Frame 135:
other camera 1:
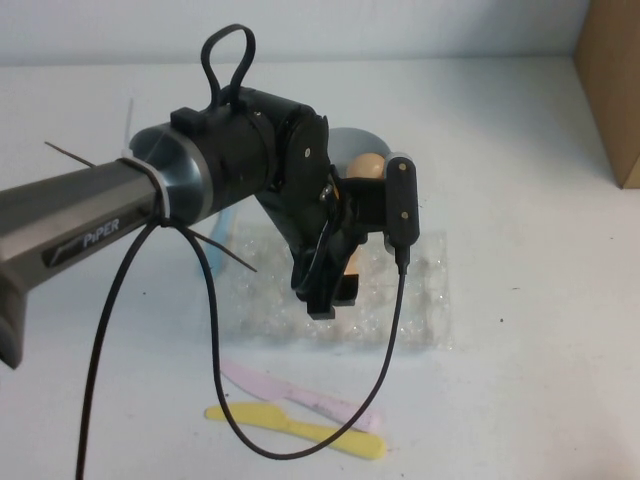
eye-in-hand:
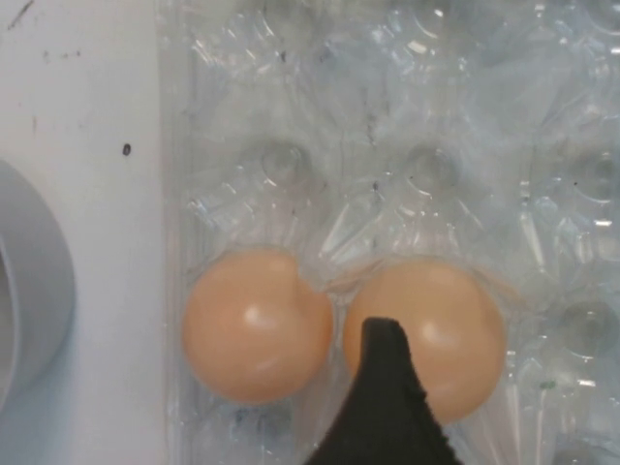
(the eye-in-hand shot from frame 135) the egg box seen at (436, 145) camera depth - 19.7 centimetres
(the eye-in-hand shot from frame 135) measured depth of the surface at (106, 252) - 23.9 centimetres
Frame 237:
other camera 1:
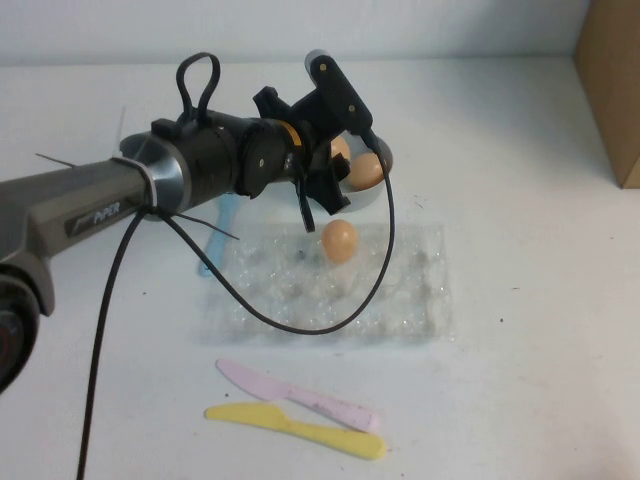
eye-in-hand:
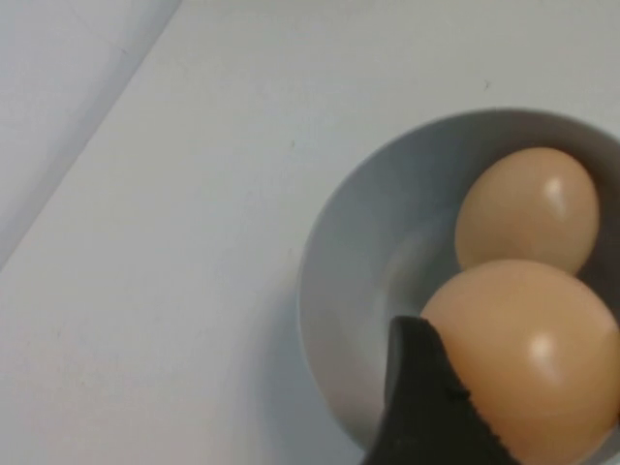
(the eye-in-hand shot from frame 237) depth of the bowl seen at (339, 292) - 24.0 centimetres
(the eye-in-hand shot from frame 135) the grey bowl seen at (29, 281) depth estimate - 20.6 centimetres
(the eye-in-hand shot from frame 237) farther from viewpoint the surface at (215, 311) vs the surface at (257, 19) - the surface at (257, 19)
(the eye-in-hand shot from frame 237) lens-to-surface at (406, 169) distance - 23.8 centimetres
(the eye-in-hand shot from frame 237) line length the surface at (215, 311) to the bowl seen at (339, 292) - 10.6 centimetres
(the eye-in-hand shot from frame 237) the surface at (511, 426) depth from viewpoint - 11.8 centimetres
